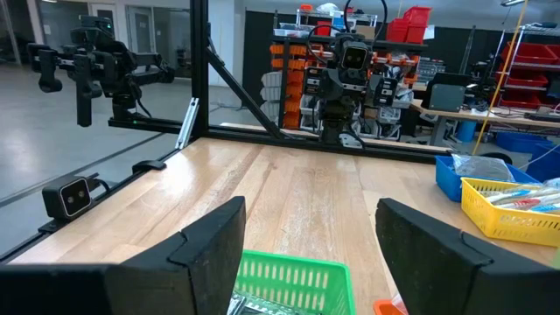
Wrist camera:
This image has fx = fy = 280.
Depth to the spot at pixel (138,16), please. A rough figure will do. About 4.60 m from the camera.
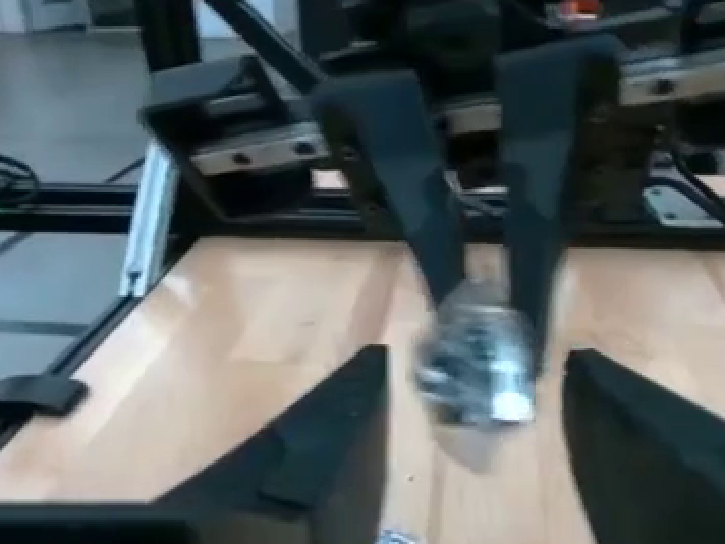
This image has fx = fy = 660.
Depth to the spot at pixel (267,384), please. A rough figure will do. About 0.38 m from the camera.
